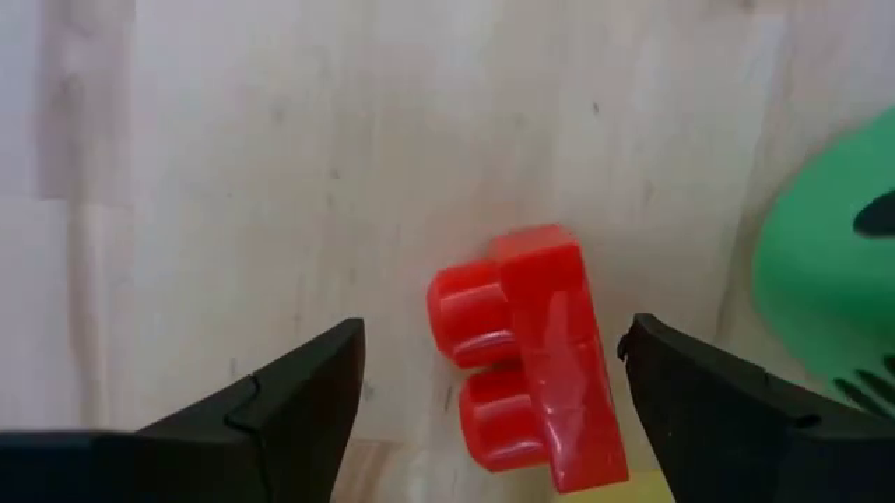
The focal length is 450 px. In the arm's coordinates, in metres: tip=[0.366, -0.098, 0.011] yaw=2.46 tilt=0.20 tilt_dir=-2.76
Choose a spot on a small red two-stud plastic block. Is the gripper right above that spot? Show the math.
Small red two-stud plastic block: pixel (511, 309)
Spot straight below the gripper: (493, 334)
Gap right in the picture ≈ 0.003 m
Gap up in the picture ≈ 0.008 m
Picture right, in the arm's axes = (cos(yaw), sin(yaw)) = (cos(2.46), sin(2.46)) = (-0.777, 0.630)
Picture up, in the arm's axes = (-sin(yaw), cos(yaw)) = (-0.630, -0.777)
Move = gap right × picture right + gap up × picture up = 0.003 × (-0.777, 0.630) + 0.008 × (-0.630, -0.777) = (-0.007, -0.004) m
New position = tip + move = (0.366, -0.098) + (-0.007, -0.004) = (0.359, -0.102) m
Distance to move = √((-0.007)² + (-0.004)²) = 0.008 m
Lined up (within 0.02 m)? 0.008 < 0.02, so yes
